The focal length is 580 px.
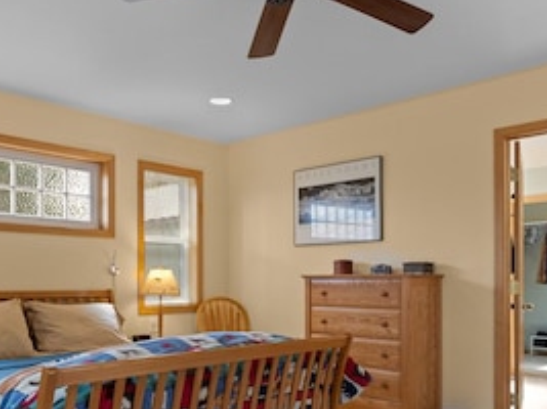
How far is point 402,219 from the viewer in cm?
448

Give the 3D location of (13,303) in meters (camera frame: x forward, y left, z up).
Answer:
(3.71, 1.71, -0.66)

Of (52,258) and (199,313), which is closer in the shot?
(52,258)

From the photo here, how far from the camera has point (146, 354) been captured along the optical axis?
215 cm

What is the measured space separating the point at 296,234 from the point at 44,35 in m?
2.68

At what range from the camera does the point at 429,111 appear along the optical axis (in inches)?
174

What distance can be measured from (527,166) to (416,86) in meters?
3.32

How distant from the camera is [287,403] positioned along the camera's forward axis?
2758mm

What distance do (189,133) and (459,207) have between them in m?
2.54

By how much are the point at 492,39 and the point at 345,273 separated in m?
1.92

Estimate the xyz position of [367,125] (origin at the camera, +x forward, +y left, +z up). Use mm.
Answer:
(4787, -761, 617)

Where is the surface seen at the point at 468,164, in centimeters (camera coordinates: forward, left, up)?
(415, -137, 26)

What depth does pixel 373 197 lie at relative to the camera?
15.3ft

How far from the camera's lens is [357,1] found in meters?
2.34

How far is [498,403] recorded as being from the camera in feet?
12.4

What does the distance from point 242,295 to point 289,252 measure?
0.71m

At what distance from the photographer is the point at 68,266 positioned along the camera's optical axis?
4.46m

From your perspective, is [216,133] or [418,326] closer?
[418,326]

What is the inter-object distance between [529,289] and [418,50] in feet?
20.1

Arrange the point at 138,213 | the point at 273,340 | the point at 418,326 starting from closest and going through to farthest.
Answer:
the point at 273,340 < the point at 418,326 < the point at 138,213

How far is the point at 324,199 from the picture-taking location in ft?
16.4

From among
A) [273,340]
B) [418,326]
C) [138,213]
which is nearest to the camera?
[273,340]
